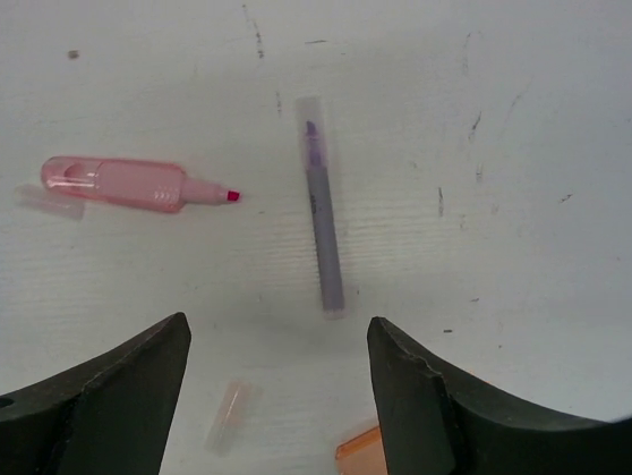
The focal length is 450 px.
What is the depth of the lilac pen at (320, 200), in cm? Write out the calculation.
Real span ≈ 12.2 cm
Endpoints: (306, 97), (336, 316)
Span in the image = √((336 - 306)² + (316 - 97)²) = 221 px
Distance from the camera = focal length · real span / span in the image = 450 · 12.2 / 221 = 24.8 cm
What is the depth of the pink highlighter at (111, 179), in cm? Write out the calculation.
Real span ≈ 11.7 cm
Endpoints: (41, 171), (239, 196)
Span in the image = √((239 - 41)² + (196 - 171)²) = 200 px
Distance from the camera = focal length · real span / span in the image = 450 · 11.7 / 200 = 26.3 cm
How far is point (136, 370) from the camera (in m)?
0.10
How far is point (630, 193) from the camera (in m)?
0.23
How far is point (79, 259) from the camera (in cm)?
25.9
